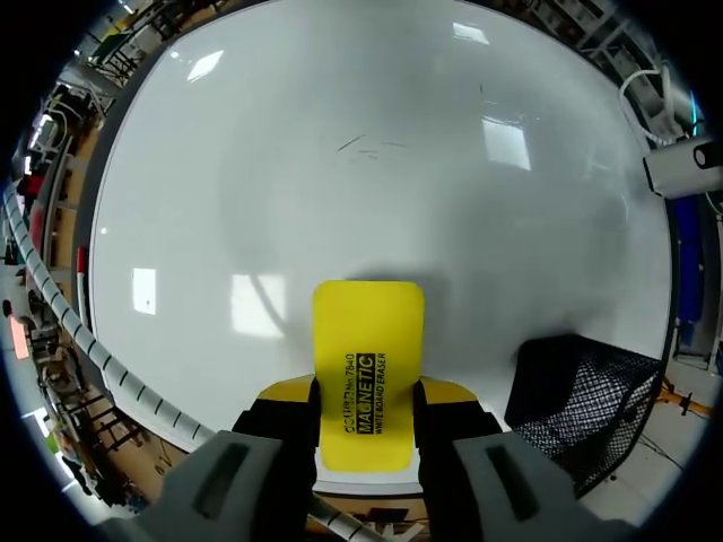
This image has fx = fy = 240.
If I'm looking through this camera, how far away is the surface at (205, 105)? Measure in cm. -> 13.9 cm
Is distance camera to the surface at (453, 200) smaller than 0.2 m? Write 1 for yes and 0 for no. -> 1
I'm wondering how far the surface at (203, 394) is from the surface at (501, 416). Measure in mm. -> 236 mm
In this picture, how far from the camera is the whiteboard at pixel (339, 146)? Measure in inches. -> 5.4 in
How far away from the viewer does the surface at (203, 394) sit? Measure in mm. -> 142 mm
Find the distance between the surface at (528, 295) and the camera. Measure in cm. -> 13.8 cm
